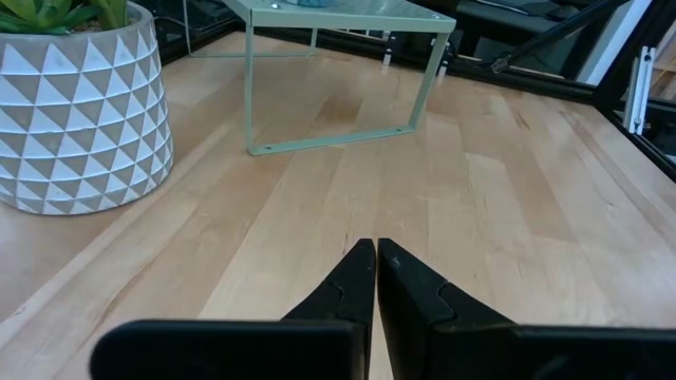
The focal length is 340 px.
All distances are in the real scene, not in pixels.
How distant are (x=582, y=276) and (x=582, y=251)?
0.03 m

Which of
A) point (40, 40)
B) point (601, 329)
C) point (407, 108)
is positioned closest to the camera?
point (601, 329)

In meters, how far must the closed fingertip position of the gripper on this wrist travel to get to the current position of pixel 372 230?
0.18

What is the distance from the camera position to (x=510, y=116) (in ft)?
1.76

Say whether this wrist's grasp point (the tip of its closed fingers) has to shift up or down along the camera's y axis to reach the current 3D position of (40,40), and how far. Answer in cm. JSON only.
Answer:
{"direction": "up", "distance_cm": 10.1}

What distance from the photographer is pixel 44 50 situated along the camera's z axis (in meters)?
0.18

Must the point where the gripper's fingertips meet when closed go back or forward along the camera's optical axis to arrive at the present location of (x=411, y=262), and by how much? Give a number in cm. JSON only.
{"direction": "back", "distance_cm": 2.3}

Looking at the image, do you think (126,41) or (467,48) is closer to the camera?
(126,41)

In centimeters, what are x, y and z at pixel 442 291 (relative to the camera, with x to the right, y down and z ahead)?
(2.1, 2.0, 7.0)

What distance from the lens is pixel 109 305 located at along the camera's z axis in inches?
7.86

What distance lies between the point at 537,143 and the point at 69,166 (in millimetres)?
517

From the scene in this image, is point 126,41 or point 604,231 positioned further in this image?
point 604,231

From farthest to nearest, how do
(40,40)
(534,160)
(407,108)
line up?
(407,108) → (534,160) → (40,40)

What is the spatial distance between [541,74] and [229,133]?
61.0 centimetres

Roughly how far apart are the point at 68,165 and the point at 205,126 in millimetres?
167

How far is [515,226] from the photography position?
31.9 cm

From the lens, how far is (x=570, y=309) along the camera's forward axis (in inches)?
9.85

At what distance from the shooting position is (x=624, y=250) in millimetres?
315

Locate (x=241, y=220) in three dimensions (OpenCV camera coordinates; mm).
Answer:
(-79, 21, 271)

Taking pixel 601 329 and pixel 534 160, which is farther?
pixel 534 160

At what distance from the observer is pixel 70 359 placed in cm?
17.4

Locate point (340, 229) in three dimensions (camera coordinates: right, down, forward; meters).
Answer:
(0.000, 0.029, 0.280)

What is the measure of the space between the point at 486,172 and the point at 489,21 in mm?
742

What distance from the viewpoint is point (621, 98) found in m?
0.61

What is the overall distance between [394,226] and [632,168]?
390 mm

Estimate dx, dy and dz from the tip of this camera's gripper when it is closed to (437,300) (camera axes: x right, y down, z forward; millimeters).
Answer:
(9, 2, -43)

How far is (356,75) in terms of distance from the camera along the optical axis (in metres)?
0.58
